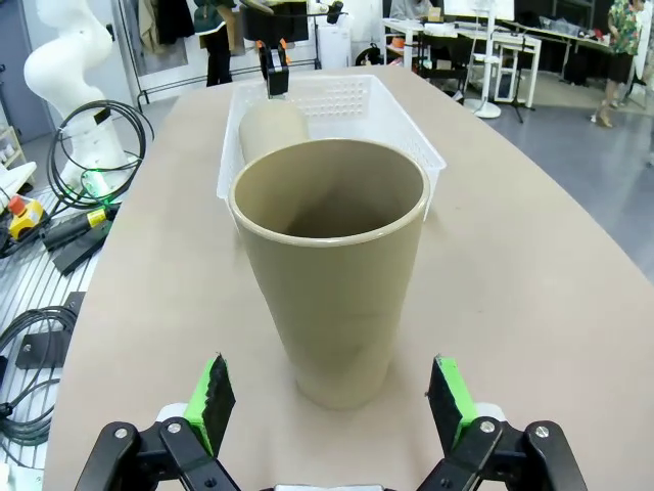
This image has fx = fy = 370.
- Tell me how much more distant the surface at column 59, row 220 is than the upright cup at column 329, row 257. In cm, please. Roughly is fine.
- 54 centimetres.
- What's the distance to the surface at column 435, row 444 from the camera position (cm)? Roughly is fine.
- 22 centimetres.
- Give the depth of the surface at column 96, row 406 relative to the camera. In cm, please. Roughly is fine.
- 24 centimetres.
